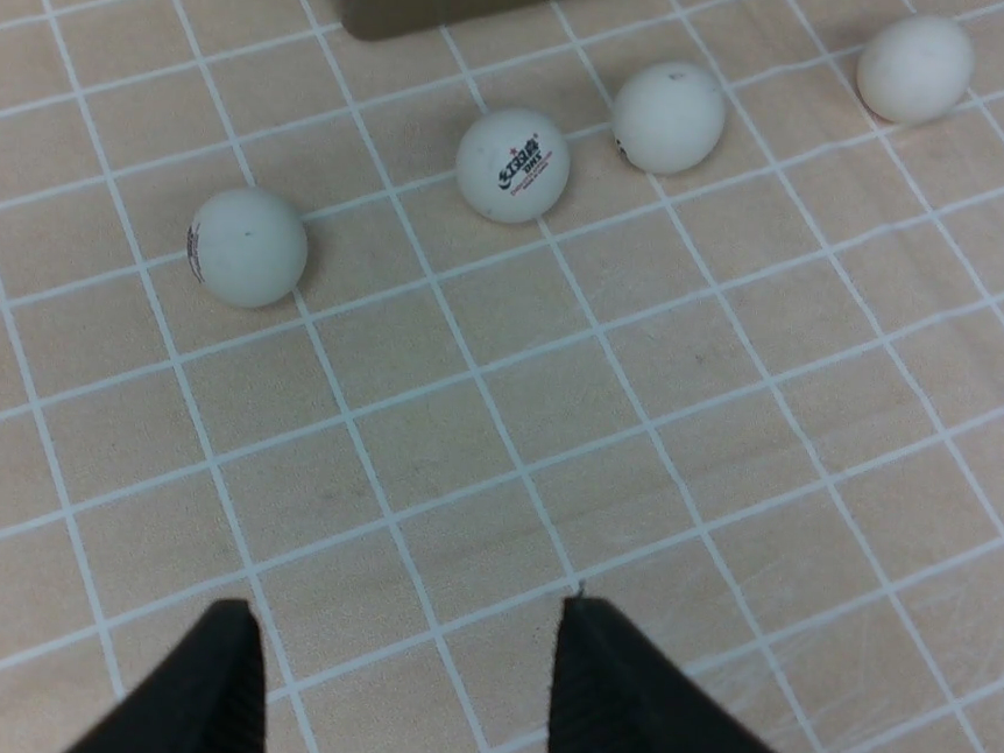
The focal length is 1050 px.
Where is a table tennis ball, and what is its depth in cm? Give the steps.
Pixel: (511, 149)
Opposite edges: (455, 166), (570, 166)
Size in the image = 570 - 455 = 115 px
Actual size: about 3.9 cm
Depth = focal length * actual size / size in the image = 1050 * 3.9 / 115 = 35.6 cm
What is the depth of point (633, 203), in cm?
39.6
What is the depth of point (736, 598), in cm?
34.1
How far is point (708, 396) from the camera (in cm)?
36.7
